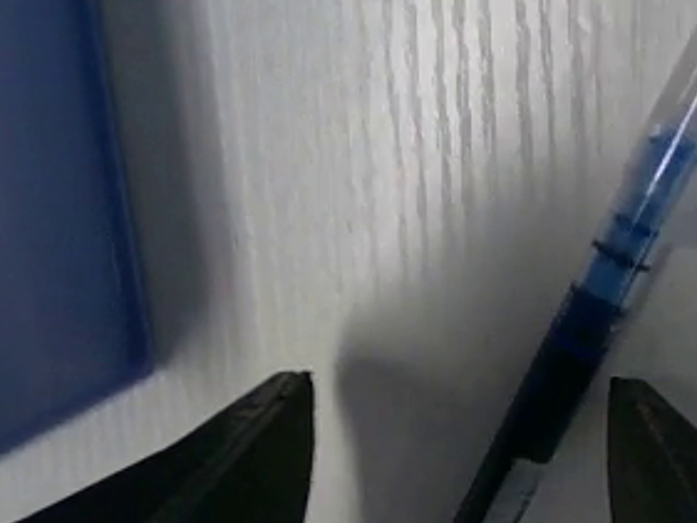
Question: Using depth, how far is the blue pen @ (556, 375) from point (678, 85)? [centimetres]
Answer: Approximately 4.8 centimetres

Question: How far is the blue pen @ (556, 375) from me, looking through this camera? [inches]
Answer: Approximately 6.0 inches

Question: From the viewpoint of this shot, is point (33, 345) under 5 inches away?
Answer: Nope

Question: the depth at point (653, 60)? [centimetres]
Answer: Approximately 14.0 centimetres

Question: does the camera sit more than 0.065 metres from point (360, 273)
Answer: Yep

